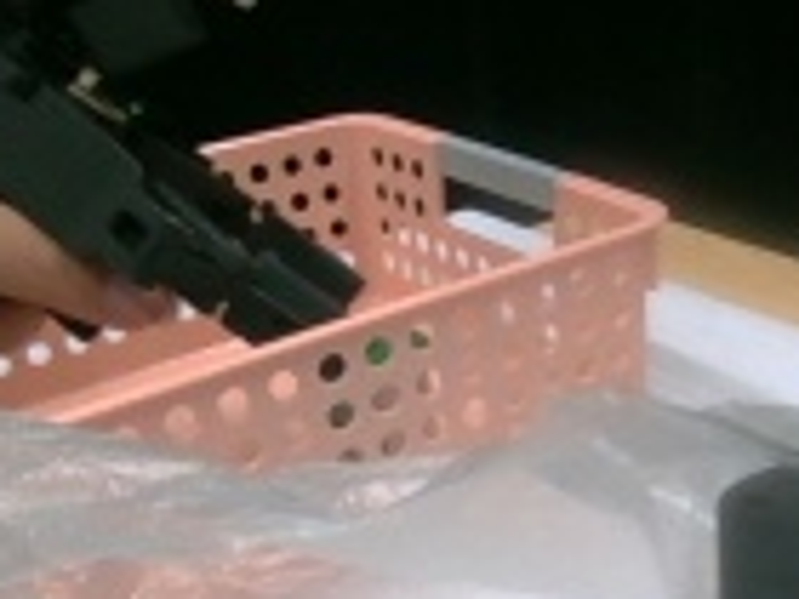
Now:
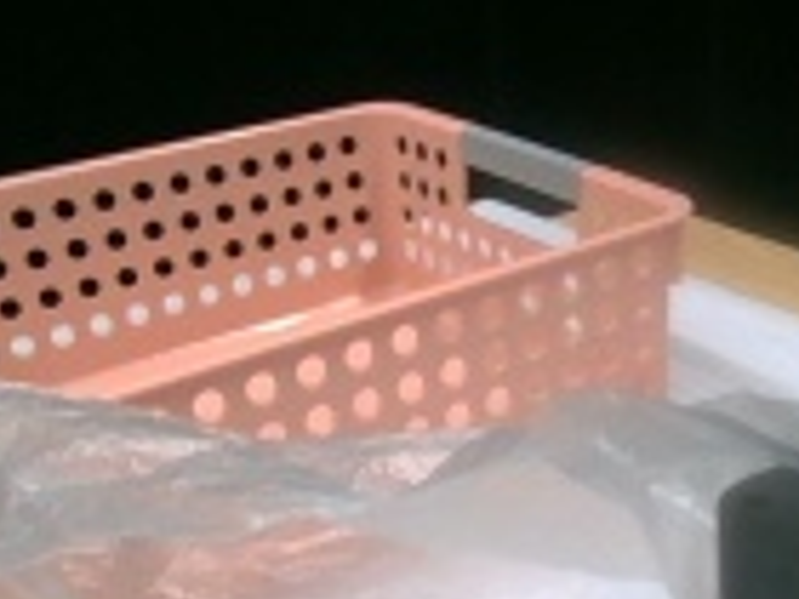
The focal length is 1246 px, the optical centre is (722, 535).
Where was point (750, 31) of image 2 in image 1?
[732, 37]
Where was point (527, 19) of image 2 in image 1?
[508, 30]
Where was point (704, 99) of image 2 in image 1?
[687, 106]
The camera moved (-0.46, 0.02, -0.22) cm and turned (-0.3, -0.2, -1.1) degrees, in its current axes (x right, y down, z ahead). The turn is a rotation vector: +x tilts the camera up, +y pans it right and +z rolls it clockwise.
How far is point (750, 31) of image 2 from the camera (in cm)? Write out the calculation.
Same point in image 1: (732, 37)
Lens distortion: small
Without the rotation = (732, 37) rotated by (0.3, 0.2, 1.1) degrees = (746, 30)
Disparity in x = 746 - 750 = -4 px, too small to triangulate
Estimated depth ≈ 139.8 cm
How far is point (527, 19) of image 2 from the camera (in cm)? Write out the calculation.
Same point in image 1: (508, 30)
Lens distortion: small
Without the rotation = (508, 30) rotated by (0.3, 0.2, 1.1) degrees = (522, 19)
Disparity in x = 522 - 527 = -5 px, too small to triangulate
Estimated depth ≈ 118.1 cm
